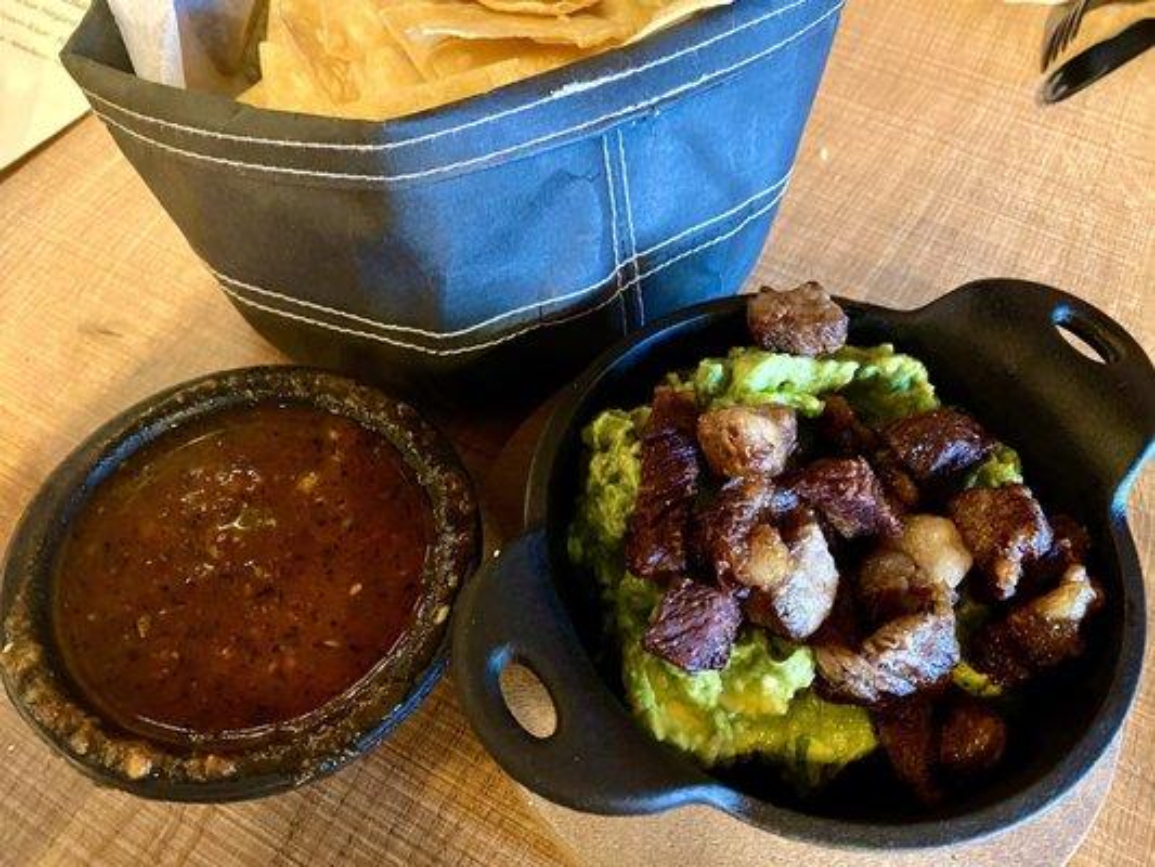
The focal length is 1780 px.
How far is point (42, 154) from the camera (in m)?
0.55
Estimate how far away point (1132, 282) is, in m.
0.51
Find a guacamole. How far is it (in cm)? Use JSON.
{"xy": [759, 662], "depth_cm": 36.8}
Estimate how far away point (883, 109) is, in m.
0.56
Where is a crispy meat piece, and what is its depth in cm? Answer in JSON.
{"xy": [664, 486], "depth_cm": 37.7}
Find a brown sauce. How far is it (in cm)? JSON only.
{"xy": [241, 568], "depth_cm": 41.3}
